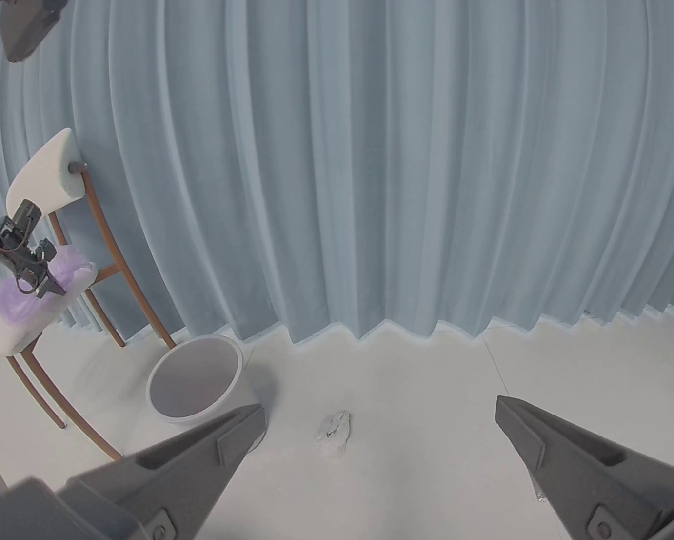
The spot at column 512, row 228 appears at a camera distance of 524 millimeters.
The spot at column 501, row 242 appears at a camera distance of 535 millimeters.
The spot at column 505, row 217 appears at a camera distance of 505 millimeters.
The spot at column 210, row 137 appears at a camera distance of 564 millimeters.
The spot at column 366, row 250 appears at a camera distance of 644 millimeters.
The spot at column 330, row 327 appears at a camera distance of 878 millimeters.
